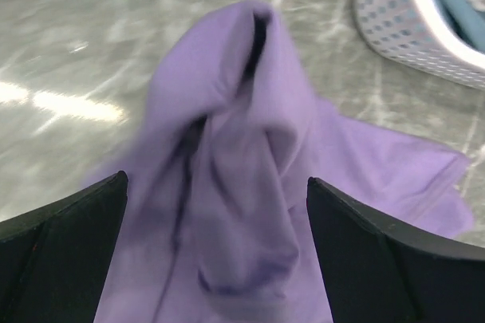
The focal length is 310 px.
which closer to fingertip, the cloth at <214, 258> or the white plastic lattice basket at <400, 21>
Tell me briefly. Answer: Nearer: the cloth
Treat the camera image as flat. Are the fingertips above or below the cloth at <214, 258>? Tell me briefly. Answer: In the camera image, the fingertips are above the cloth at <214, 258>.
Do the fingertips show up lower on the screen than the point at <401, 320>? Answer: No
